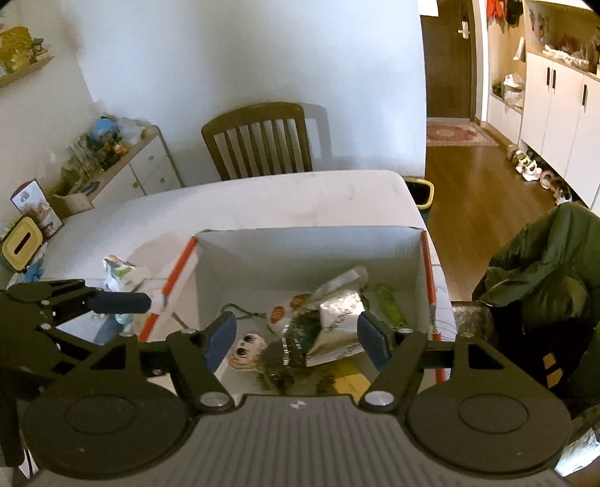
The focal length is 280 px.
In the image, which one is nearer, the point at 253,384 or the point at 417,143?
the point at 253,384

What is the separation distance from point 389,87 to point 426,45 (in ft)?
5.450

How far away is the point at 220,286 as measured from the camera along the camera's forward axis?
39.8 cm

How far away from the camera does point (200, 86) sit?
3.439 feet

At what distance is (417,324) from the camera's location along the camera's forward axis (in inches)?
11.14

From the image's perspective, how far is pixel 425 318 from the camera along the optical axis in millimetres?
230

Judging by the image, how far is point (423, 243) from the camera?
26.1cm

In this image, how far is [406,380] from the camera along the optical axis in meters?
0.062

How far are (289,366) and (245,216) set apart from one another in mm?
338

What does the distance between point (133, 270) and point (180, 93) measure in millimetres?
1021

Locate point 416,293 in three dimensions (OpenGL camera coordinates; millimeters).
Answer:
(141, -51, -310)

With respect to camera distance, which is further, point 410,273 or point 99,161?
point 99,161

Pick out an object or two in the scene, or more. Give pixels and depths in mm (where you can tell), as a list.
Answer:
- wooden chair (259, 142): 1165 mm
- green tube (390, 307): 314 mm
- silver snack packet (341, 322): 263 mm
- green jacket (544, 270)

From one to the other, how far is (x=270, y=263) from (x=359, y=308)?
0.428ft

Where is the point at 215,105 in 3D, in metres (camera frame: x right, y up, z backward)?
(-0.370, 0.663, -1.118)

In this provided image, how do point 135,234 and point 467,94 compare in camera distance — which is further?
point 467,94

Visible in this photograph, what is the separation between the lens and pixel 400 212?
45.3 centimetres

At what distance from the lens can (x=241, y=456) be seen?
1.55 inches
